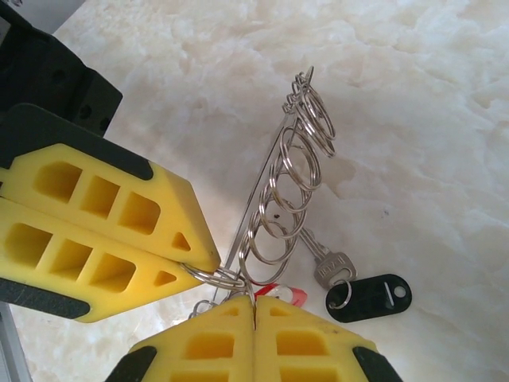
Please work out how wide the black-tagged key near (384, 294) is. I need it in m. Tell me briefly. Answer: To fit around the black-tagged key near (384, 294), the fingers should spread 0.021 m.
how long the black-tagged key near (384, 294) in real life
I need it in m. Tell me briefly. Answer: The actual length of the black-tagged key near (384, 294) is close to 0.049 m.
